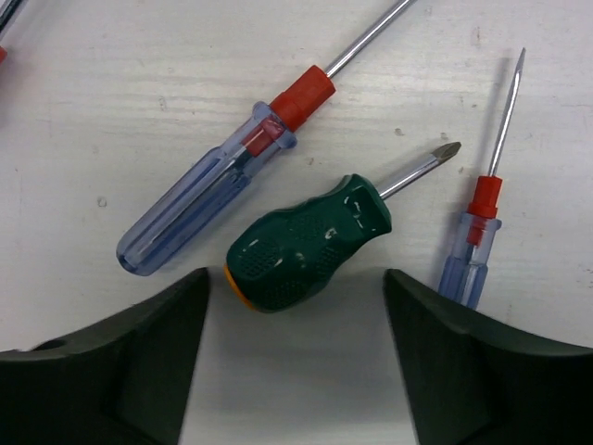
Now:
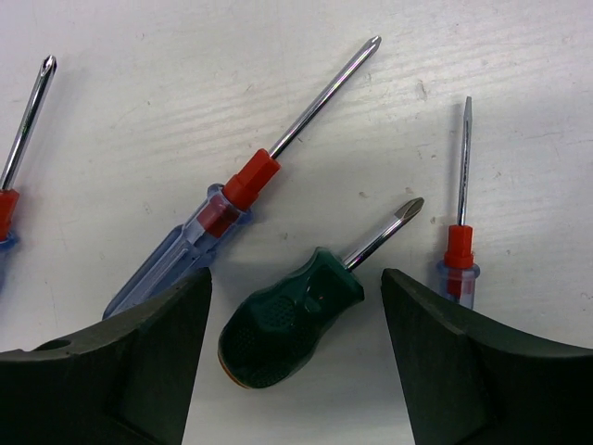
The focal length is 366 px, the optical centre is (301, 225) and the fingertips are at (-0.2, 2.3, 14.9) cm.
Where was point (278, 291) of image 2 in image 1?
[304, 209]
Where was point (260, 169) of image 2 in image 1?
[314, 88]
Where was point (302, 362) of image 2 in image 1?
[318, 287]
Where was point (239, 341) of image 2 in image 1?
[256, 254]
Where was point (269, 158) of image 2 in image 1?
[325, 77]
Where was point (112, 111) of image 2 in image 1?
out of view
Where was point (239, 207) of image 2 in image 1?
[288, 126]
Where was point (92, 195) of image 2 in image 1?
[98, 76]
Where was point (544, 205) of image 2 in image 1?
[564, 174]
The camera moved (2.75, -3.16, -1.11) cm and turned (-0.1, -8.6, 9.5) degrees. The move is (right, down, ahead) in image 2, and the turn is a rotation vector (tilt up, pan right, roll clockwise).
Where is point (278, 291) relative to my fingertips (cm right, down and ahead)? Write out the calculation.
Match in image 1: (304, 209)
Lens distortion: small
Corrected for the turn = (304, 209) rotated by (0.1, 8.6, -9.5) degrees = (356, 203)
Disparity in y = 203 - 291 = -88 px
Pixels from centre = 203 - 225 = -22 px
Depth = (focal length * move down - pixels from centre * move ahead) / disparity = (366 * (-3.16) - (-22) * (-1.11)) / (-88) = (-1156.56 - 24.42) / (-88) = -1180.98 / (-88) = 13.4 cm
Right of the camera = (x - centre x) * depth / focal length = (278 - 301) * 13.4 / 366 = -0.8 cm
Down from the camera = (y - centre y) * depth / focal length = (291 - 225) * 13.4 / 366 = 2.4 cm
Offset = (right, down, depth) - fingertips = (-0.8, 2.4, 13.4) - (-0.2, 2.3, 14.9) = (-0.6, 0.1, -1.5) cm
If I closed now, would that point be between the fingertips? maybe
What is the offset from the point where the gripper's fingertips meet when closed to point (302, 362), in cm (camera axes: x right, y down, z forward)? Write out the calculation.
Match in image 1: (318, 287)
Lens distortion: small
Corrected for the turn = (318, 287) rotated by (0.1, 8.6, -9.5) degrees = (384, 279)
Disparity in y = 279 - 362 = -83 px
Pixels from centre = 279 - 225 = 54 px
Depth = (focal length * move down - pixels from centre * move ahead) / disparity = (366 * (-3.16) - 54 * (-1.11)) / (-83) = (-1156.56 - (-59.94)) / (-83) = -1096.62 / (-83) = 13.2 cm
Right of the camera = (x - centre x) * depth / focal length = (302 - 301) * 13.2 / 366 = 0.0 cm
Down from the camera = (y - centre y) * depth / focal length = (362 - 225) * 13.2 / 366 = 4.9 cm
Offset = (right, down, depth) - fingertips = (0.0, 4.9, 13.2) - (-0.2, 2.3, 14.9) = (0.2, 2.6, -1.7) cm
If I closed now, would that point be between the fingertips? maybe
